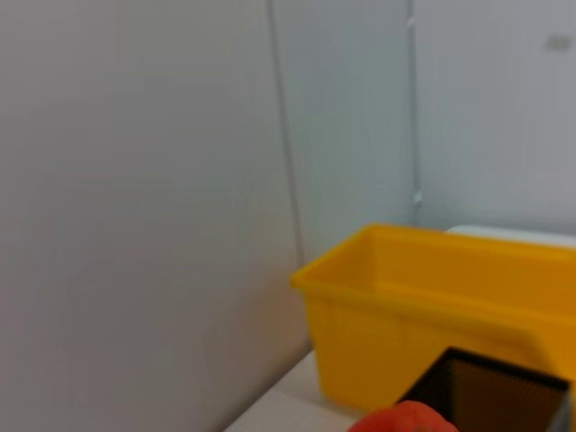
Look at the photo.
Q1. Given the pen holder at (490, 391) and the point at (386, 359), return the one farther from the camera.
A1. the point at (386, 359)

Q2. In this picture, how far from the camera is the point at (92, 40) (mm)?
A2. 324mm

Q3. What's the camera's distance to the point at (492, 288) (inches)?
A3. 18.6in

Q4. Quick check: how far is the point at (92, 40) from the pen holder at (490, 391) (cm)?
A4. 31.4cm

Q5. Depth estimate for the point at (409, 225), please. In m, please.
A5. 0.869m

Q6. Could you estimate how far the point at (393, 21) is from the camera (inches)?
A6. 29.3in

